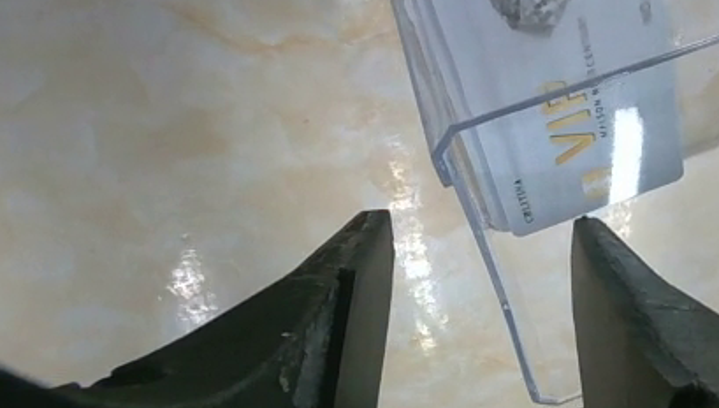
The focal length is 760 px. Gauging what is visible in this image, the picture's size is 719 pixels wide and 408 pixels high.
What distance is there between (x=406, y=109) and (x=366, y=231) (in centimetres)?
7.3

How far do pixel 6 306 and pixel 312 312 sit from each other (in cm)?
16.3

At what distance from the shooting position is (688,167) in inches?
8.88

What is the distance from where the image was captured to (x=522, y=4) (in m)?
0.175

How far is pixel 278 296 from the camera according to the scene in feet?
0.344

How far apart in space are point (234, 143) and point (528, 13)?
8.2 centimetres

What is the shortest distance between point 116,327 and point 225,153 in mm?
73

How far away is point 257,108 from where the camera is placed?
19.5 cm

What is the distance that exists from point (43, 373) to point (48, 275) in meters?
0.043

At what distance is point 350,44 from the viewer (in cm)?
18.5

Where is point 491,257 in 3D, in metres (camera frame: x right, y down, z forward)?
(0.043, 0.017, 0.243)

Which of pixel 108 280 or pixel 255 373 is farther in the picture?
pixel 108 280

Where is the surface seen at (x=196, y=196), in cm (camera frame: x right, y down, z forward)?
(-4.3, -0.3, 21.2)

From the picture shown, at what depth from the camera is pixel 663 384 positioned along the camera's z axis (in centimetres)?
7.1

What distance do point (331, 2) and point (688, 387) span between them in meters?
0.132

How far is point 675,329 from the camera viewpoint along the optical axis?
8.8 centimetres

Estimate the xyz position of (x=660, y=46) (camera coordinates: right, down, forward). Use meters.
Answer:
(0.080, -0.042, 0.191)

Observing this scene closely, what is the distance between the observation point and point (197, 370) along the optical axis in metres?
0.080

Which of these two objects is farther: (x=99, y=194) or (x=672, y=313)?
(x=99, y=194)

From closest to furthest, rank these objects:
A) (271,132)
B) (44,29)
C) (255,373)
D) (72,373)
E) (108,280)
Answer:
(255,373)
(44,29)
(271,132)
(108,280)
(72,373)

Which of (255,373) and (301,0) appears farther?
(301,0)

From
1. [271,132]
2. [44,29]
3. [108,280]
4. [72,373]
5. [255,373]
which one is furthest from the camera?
[72,373]

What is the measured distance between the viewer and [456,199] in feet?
0.734
